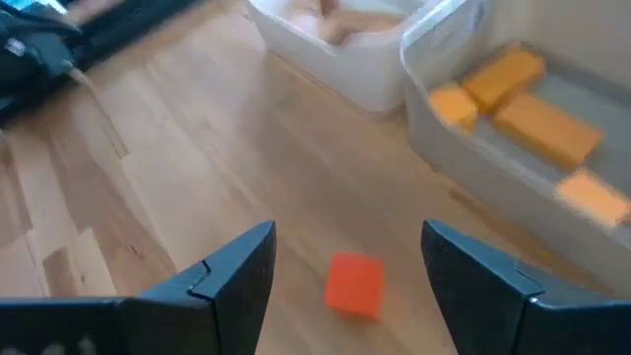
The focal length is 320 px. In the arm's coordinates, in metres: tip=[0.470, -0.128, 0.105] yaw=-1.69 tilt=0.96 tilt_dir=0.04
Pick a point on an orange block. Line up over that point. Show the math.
Orange block: at (353, 292)
Where the gripper would land: (371, 290)
Error right in the picture ≈ -0.010 m
Error up in the picture ≈ 0.000 m
Picture right, in the arm's axes = (cos(yaw), sin(yaw)) = (cos(-1.69), sin(-1.69)) = (-0.119, -0.993)
Picture up, in the arm's axes = (-sin(yaw), cos(yaw)) = (0.993, -0.119)
Move = error right * picture right + error up * picture up = -0.010 * (-0.119, -0.993) + 0.000 * (0.993, -0.119) = (0.001, 0.010) m
New position = tip + move = (0.470, -0.128) + (0.001, 0.010) = (0.471, -0.118) m
Distance to move = sqrt(0.001^2 + 0.010^2) = 0.010 m
Lined up already (within 0.02 m)? 0.010 < 0.02, so yes
